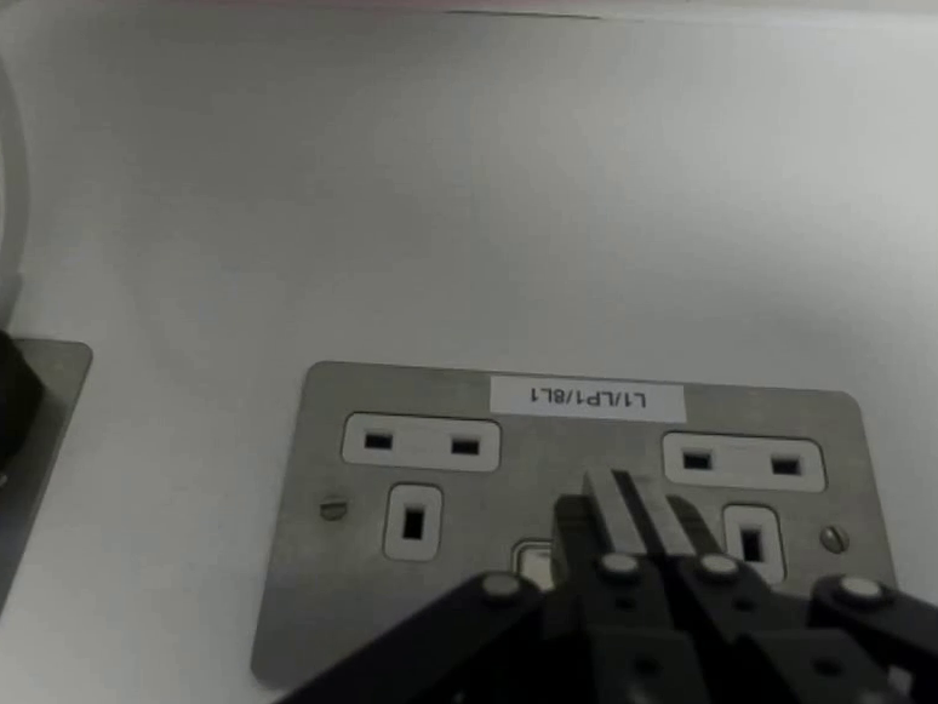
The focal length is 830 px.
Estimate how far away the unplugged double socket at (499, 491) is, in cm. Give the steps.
Real size ~ 15.2 cm
Edge pixels: (275, 530), (864, 429)
Size in pixels = sqrt((864 - 275)**2 + (530 - 429)**2) = 598 px
Distance from the camera = focal length * real size / size in pixels = 830 * 15.2 / 598 = 21.1 cm
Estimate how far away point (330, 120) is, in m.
0.274
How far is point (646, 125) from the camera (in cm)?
27.3
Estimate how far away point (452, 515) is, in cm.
20.2
